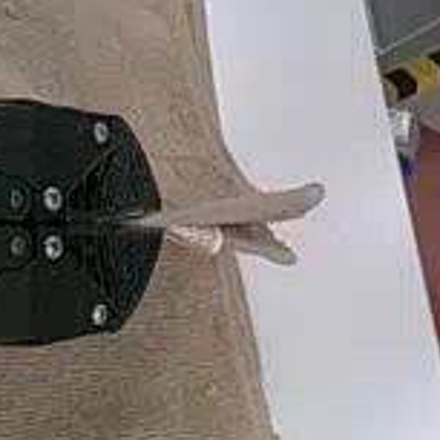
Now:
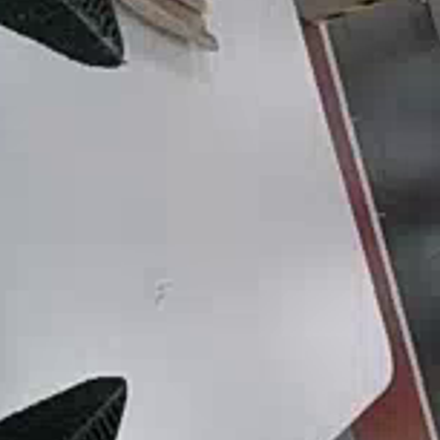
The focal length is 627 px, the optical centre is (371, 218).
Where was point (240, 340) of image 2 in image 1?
out of view
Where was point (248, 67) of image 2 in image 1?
[334, 394]
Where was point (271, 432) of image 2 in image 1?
out of view
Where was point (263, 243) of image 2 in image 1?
out of view
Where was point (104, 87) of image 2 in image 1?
out of view
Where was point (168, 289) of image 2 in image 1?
out of view
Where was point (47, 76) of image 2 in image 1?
out of view
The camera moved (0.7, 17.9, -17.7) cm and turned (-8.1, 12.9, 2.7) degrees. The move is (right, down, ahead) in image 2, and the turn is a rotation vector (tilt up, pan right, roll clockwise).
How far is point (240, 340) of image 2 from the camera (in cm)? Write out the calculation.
In image 1: out of view, so can't triangulate
Depth by eye ≈ 40.4 cm
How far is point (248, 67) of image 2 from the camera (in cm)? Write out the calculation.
In image 1: (334, 394)
Lens distortion: small
With the camera's turn undone = (334, 394) rotated by (8.1, -12.9, -2.7) degrees = (198, 311)
Disparity in y = 311 − 67 = 244 px
Pixels from centre = 311 − 218 = 93 px
Depth = (focal length × move down − pixels from centre × move ahead) ÷ disparity = (627 × 17.9 − 93 × (-17.7)) ÷ 244 = (11223.3 − (-1646.1)) ÷ 244 = 12869.4 ÷ 244 = 52.7 cm
